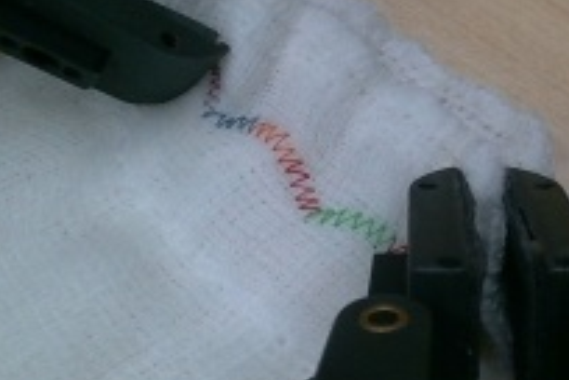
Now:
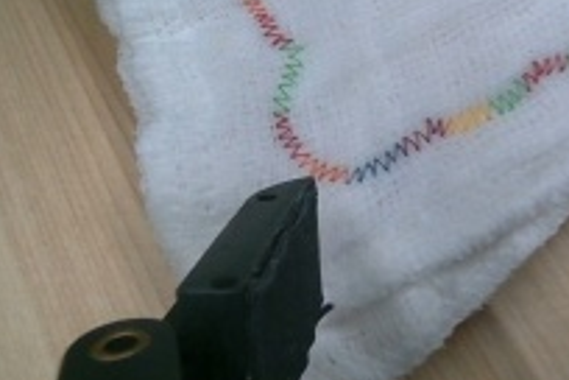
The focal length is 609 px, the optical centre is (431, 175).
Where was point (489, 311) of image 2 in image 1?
out of view
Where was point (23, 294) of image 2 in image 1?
out of view
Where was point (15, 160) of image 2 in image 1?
out of view
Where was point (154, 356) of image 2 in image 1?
on the gripper
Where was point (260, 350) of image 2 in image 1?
on the gripper
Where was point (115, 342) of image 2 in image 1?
on the gripper
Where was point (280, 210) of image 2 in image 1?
on the gripper
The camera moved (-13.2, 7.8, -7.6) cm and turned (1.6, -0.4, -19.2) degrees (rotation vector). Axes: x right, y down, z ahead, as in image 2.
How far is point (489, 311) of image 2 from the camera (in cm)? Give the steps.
Same point in image 1: out of view, so can't triangulate
Depth by eye ≈ 13.6 cm
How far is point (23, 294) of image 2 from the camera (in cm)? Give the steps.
Same point in image 1: out of view, so can't triangulate
Depth by eye ≈ 12.7 cm
